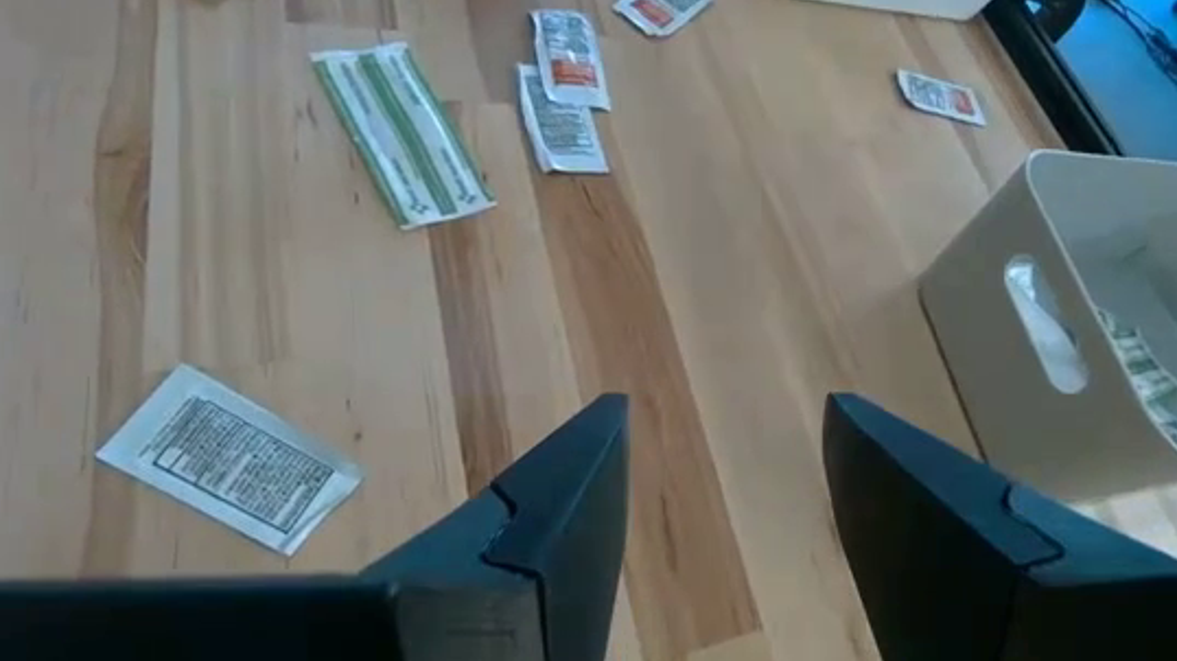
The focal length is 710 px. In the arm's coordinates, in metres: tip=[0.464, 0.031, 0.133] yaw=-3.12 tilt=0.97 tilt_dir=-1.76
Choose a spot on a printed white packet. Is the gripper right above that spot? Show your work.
Printed white packet: at (230, 458)
Going straight down, the gripper lands at: (574, 590)
Gap right in the image ≈ -0.105 m
Gap up in the image ≈ 0.028 m
Image right, in the arm's axes = (cos(yaw), sin(yaw)) = (cos(-3.12), sin(-3.12)) = (-1.000, -0.022)
Image up, in the arm's axes = (-sin(yaw), cos(yaw)) = (0.022, -1.000)
Move = gap right × image right + gap up × image up = -0.105 × (-1.000, -0.022) + 0.028 × (0.022, -1.000) = (0.106, -0.026) m
New position = tip + move = (0.464, 0.031) + (0.106, -0.026) = (0.570, 0.005) m
Distance to move = √(0.106² + (-0.026)²) = 0.109 m
Lined up (within 0.02 m)? 0.109 ≥ 0.02, so no
